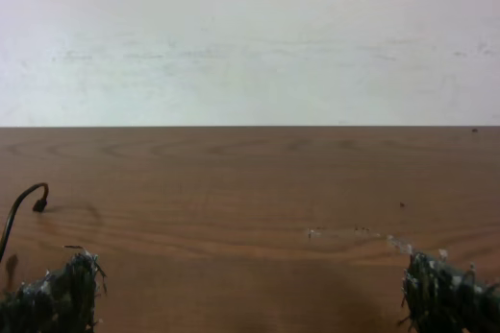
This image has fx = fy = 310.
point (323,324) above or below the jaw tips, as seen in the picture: Below.
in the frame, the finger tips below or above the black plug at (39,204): Below.
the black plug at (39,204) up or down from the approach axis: Down.
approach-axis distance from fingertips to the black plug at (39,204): 11.2 inches.
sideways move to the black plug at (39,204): 10.8 inches left.
